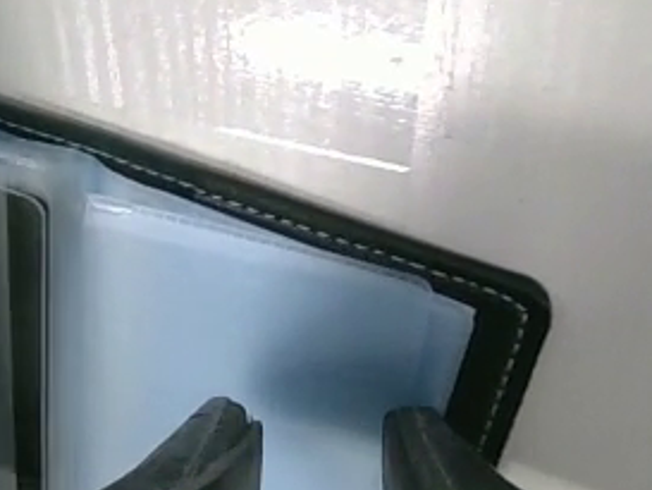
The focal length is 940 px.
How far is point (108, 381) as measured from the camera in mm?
172

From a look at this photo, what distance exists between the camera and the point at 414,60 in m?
0.130

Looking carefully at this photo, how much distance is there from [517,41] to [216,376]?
0.254ft

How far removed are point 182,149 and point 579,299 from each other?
0.216 ft

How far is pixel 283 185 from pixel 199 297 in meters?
0.026

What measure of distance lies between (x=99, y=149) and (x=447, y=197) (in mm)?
59

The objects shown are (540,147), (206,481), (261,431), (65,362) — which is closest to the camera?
(206,481)

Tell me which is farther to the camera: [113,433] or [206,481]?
[113,433]

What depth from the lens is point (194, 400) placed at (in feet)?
0.549

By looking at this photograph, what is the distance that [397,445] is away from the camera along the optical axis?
0.125m

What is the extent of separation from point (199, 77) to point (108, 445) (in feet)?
0.251

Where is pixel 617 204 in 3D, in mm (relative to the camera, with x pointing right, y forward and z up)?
(40, 128, 5)

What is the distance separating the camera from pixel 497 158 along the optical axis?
0.132 meters

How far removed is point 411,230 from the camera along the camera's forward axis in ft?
0.465

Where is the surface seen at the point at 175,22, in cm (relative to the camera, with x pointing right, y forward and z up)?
(-2.2, 14.2, 3.3)

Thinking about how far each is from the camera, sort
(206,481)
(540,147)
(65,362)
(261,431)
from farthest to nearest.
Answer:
(65,362)
(261,431)
(540,147)
(206,481)

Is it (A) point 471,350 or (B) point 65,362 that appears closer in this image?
(A) point 471,350

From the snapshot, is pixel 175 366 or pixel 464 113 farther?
pixel 175 366

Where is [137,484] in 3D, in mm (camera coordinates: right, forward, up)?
(-21, 102, -26)

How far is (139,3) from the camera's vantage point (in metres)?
0.143

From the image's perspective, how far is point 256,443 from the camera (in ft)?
0.463

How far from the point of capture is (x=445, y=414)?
15.0 cm

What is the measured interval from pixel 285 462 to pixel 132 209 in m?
0.052
